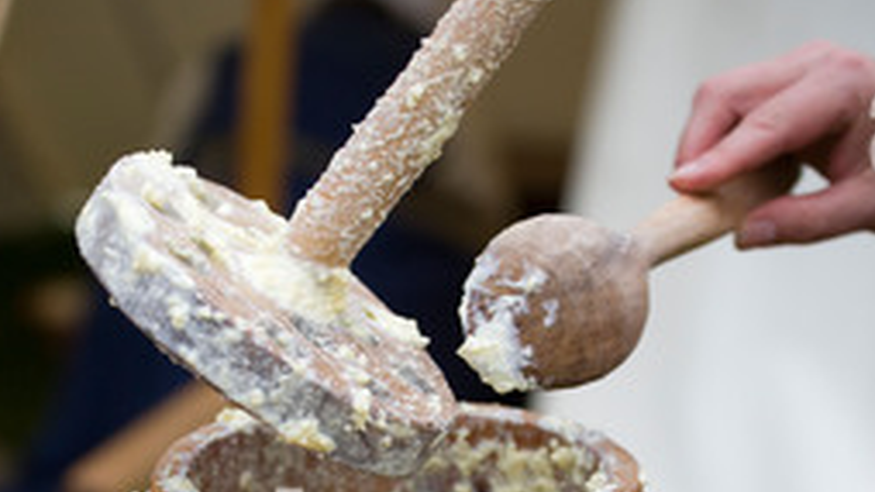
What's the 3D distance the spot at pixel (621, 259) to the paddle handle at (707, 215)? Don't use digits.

ten centimetres

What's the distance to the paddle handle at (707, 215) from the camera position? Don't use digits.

one hundred fifty centimetres

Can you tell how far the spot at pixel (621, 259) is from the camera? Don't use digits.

one hundred forty-two centimetres

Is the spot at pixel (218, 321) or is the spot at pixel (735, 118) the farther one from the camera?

the spot at pixel (735, 118)

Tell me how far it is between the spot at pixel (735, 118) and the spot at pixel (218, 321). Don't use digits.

thirty-three centimetres

